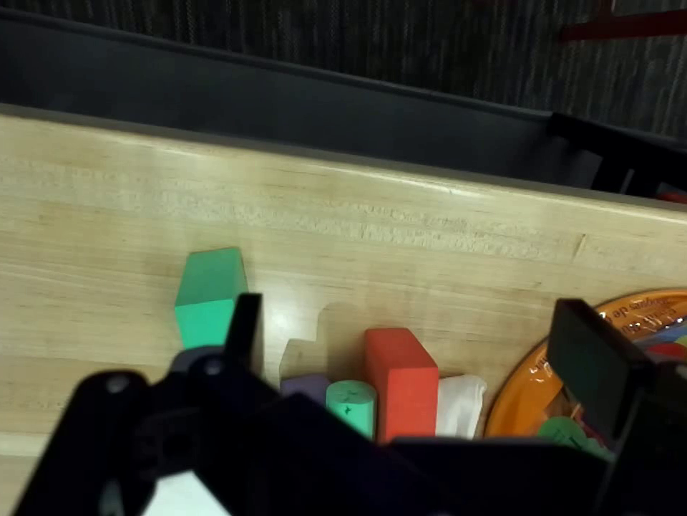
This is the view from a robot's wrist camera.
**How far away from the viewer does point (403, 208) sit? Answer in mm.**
398

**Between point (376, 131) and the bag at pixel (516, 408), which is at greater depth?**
point (376, 131)

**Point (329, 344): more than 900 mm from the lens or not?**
no

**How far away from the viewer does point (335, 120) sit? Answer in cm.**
119.2

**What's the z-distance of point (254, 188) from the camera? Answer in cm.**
37.6

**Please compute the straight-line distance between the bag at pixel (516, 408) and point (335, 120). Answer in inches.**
34.2

